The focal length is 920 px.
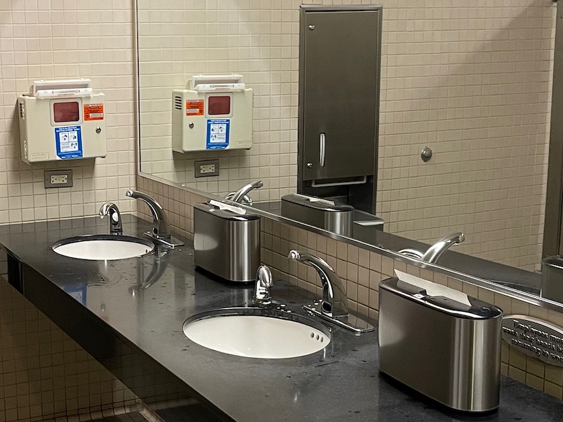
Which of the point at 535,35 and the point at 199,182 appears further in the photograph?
the point at 199,182

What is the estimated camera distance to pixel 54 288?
2.60 m

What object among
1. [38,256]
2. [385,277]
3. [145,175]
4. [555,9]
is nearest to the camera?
[555,9]

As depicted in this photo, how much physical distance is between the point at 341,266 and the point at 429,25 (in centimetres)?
70

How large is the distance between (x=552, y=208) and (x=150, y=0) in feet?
6.62

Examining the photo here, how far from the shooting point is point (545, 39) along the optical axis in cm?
176

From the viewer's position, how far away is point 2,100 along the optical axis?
3244 millimetres

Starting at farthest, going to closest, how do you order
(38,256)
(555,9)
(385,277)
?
1. (38,256)
2. (385,277)
3. (555,9)

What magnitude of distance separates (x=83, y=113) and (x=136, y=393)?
4.69 ft

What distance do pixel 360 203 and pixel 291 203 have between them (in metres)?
0.36

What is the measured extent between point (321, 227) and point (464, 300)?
783 millimetres

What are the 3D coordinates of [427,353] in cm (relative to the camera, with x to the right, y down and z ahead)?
(27, 27, 179)

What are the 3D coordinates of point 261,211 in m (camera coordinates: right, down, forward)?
(-0.06, 0.00, 2.83)

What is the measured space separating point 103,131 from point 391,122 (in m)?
1.51

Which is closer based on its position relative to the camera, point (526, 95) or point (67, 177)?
point (526, 95)

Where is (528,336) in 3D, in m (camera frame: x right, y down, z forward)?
(0.47, 0.24, 1.86)

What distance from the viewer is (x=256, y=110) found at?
2905 millimetres

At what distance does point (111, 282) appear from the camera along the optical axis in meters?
2.63

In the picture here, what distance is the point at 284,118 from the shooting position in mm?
2755

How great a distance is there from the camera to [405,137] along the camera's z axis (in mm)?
2169

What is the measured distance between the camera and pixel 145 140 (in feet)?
11.5

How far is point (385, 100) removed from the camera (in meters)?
2.21
